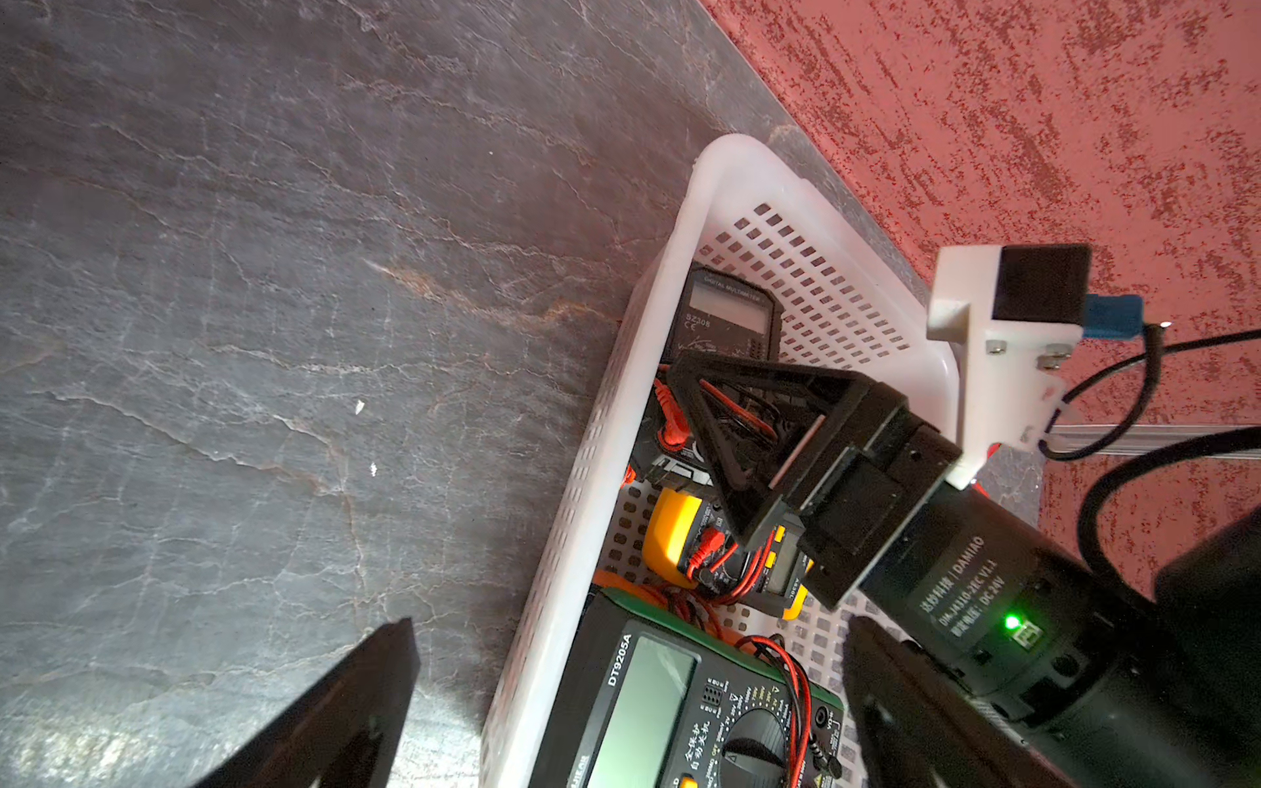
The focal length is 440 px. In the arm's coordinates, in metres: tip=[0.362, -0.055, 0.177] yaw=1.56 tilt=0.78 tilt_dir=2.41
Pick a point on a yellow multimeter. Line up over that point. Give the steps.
Yellow multimeter: at (680, 521)
Where the gripper would land: (456, 519)
Error right in the image: about 0.110 m
Error up in the image: about -0.005 m
Image right, in the arm's axes = (cos(yaw), sin(yaw)) = (cos(1.56), sin(1.56)) = (0.011, 1.000)
Image up, in the arm's axes = (-sin(yaw), cos(yaw)) = (-1.000, 0.011)
Move = error right * image right + error up * image up = 0.110 * (0.011, 1.000) + (-0.005) * (-1.000, 0.011) = (0.006, 0.110) m
Target = tip + move = (0.362, -0.055) + (0.006, 0.110) = (0.368, 0.055) m
Distance to move = sqrt(0.006^2 + 0.110^2) = 0.110 m
Already lined up (within 0.02 m)? 0.110 >= 0.02, so no
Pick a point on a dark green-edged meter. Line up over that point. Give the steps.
Dark green-edged meter: at (672, 710)
Where the gripper would land: (456, 519)
Error right in the image: about 0.076 m
Error up in the image: about -0.074 m
Image right, in the arm's axes = (cos(yaw), sin(yaw)) = (cos(1.56), sin(1.56)) = (0.011, 1.000)
Image up, in the arm's axes = (-sin(yaw), cos(yaw)) = (-1.000, 0.011)
Move = error right * image right + error up * image up = 0.076 * (0.011, 1.000) + (-0.074) * (-1.000, 0.011) = (0.075, 0.075) m
Target = tip + move = (0.362, -0.055) + (0.075, 0.075) = (0.437, 0.020) m
Distance to move = sqrt(0.075^2 + 0.075^2) = 0.106 m
Already lined up (within 0.02 m)? 0.106 >= 0.02, so no
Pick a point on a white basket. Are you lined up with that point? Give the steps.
White basket: at (759, 225)
Where the gripper would land: (456, 519)
Error right in the image: about 0.140 m
Error up in the image: about 0.151 m
Image right, in the arm's axes = (cos(yaw), sin(yaw)) = (cos(1.56), sin(1.56)) = (0.011, 1.000)
Image up, in the arm's axes = (-sin(yaw), cos(yaw)) = (-1.000, 0.011)
Move = error right * image right + error up * image up = 0.140 * (0.011, 1.000) + 0.151 * (-1.000, 0.011) = (-0.149, 0.142) m
Target = tip + move = (0.362, -0.055) + (-0.149, 0.142) = (0.213, 0.087) m
Distance to move = sqrt((-0.149)^2 + 0.142^2) = 0.206 m
Lined up (within 0.02 m)? 0.206 >= 0.02, so no
